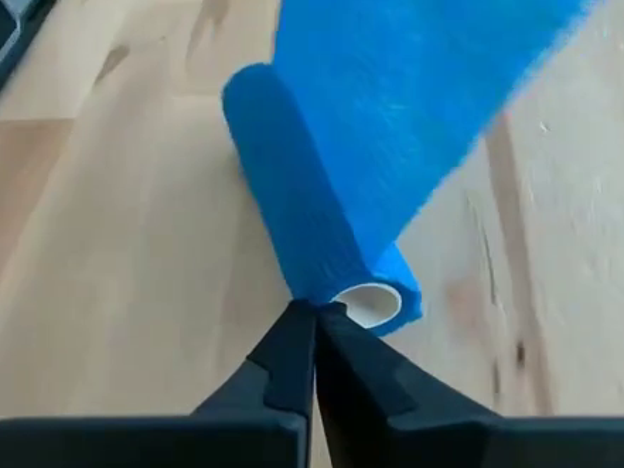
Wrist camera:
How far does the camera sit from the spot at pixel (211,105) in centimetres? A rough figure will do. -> 20 cm
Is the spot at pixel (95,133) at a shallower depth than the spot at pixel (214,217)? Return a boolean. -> false
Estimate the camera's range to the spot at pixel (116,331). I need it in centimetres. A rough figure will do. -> 14 cm
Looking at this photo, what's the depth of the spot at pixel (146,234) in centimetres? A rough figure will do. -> 16 cm
